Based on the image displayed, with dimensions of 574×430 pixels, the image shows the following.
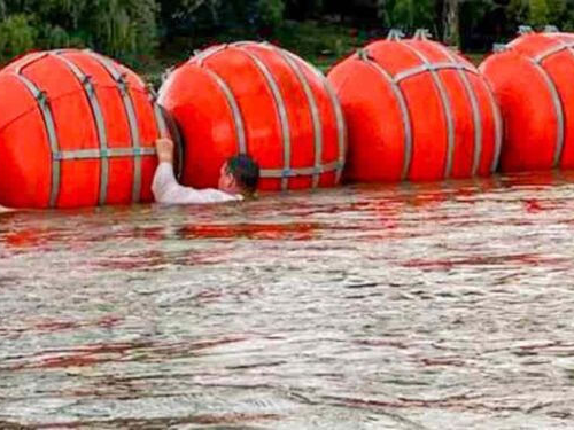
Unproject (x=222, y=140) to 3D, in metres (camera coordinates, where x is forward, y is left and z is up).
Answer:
(12.37, 0.48, 0.55)

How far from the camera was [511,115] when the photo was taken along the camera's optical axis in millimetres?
14561

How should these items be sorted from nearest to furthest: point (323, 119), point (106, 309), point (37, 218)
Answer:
1. point (106, 309)
2. point (37, 218)
3. point (323, 119)

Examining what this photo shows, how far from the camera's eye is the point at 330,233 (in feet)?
30.4

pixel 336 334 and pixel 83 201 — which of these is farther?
pixel 83 201

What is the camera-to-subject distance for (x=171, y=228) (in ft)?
32.4

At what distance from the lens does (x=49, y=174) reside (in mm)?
11469

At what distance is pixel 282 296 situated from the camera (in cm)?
656

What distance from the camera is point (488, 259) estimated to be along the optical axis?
7.69 meters

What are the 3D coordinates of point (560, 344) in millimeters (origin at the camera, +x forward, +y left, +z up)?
(5203, -857, -406)

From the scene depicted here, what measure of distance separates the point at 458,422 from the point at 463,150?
32.1ft

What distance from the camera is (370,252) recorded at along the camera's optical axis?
26.7ft

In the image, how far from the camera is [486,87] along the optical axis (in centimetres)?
1405

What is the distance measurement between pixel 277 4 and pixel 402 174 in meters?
38.5

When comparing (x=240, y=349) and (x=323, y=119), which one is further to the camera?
(x=323, y=119)

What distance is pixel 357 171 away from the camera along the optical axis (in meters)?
13.6

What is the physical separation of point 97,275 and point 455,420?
3512 millimetres

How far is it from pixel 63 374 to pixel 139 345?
539 mm

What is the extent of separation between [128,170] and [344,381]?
287 inches

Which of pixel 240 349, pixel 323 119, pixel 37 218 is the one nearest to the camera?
pixel 240 349

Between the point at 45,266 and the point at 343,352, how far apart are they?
2.97 meters

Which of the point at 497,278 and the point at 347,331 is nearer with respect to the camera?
the point at 347,331

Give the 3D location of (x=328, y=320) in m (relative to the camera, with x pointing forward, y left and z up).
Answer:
(5.85, -0.15, -0.37)
